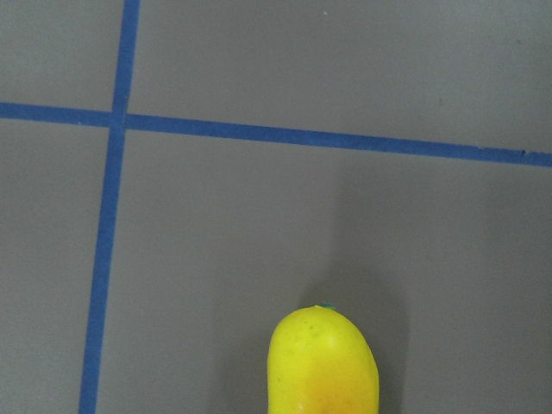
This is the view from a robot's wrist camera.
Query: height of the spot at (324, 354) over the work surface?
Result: 53mm.
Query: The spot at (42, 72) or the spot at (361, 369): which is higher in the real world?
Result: The spot at (361, 369).
